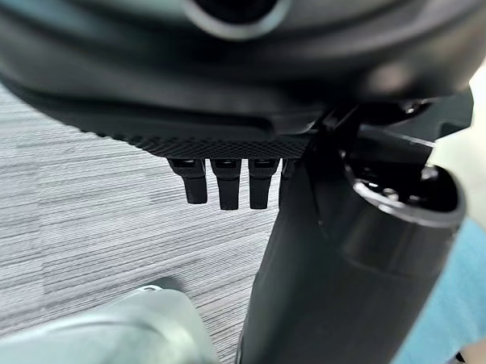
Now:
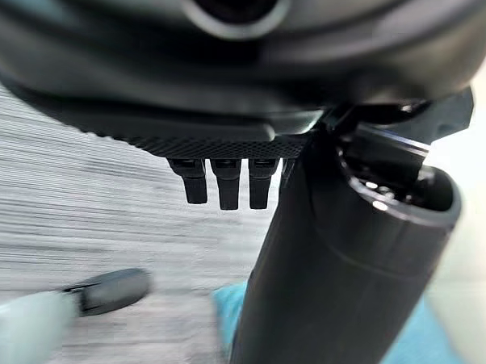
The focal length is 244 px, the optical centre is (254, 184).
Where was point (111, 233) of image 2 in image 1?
[218, 238]
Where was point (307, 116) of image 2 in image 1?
on the gripper
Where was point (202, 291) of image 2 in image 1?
hidden
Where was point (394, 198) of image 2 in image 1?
on the gripper
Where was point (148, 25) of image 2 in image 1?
on the gripper
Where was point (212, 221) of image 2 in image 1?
hidden
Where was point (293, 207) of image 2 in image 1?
on the gripper
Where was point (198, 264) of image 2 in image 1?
hidden
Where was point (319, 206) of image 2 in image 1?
on the gripper
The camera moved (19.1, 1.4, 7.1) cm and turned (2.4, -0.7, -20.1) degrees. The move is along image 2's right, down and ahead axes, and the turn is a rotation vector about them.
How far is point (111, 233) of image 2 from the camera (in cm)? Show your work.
Same point in image 1: (218, 238)
Lens distortion: small
Corrected for the turn = (218, 238) rotated by (-2.4, 0.7, 20.1) degrees = (202, 233)
Parallax in x = 202 - 111 = 91 px
Pixels from centre = 202 - 254 = -52 px
Depth = (focal length * move right - pixels from centre * move ahead) / parallax = (244 * 19.1 - (-52) * 7.1) / 91 = (4660.4 - (-369.2)) / 91 = 5029.6 / 91 = 55.3 cm
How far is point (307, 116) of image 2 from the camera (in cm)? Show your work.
Same point in image 1: it moves with the camera, so can't triangulate
Depth ≈ 6.2 cm
